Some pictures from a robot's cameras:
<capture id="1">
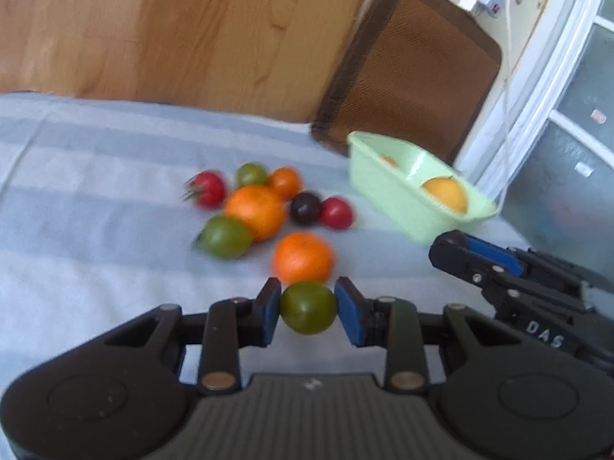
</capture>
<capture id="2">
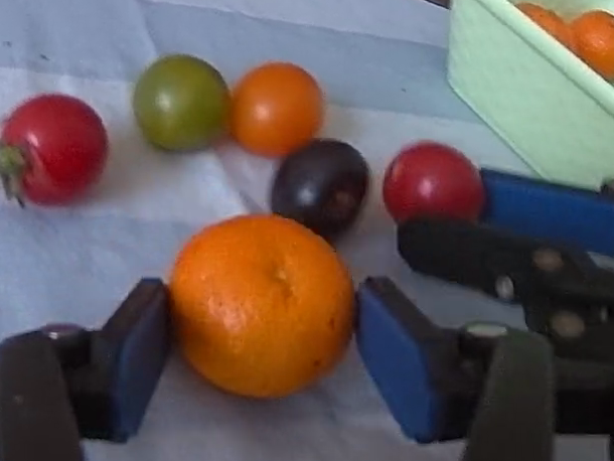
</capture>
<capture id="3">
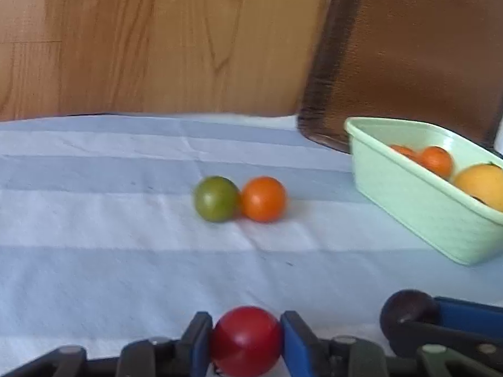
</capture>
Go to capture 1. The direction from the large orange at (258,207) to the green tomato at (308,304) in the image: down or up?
down
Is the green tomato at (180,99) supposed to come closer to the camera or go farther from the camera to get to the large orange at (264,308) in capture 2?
closer
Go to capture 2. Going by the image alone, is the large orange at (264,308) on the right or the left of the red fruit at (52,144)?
right
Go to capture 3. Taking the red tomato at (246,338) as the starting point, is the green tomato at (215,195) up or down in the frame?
up
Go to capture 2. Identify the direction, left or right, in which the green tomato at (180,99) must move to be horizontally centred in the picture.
right
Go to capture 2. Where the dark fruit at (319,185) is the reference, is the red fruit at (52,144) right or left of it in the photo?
left
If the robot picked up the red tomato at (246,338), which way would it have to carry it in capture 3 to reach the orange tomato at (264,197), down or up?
up
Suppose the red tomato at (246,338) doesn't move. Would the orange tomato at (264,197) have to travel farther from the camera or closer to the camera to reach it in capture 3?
closer
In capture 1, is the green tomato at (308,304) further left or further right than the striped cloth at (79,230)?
right
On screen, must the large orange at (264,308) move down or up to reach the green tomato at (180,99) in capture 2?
up
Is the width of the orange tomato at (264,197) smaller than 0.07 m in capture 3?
Yes
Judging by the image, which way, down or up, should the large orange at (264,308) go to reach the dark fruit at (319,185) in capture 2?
up
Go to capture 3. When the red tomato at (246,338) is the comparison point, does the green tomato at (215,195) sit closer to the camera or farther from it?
farther
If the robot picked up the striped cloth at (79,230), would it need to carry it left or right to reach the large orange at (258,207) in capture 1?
right
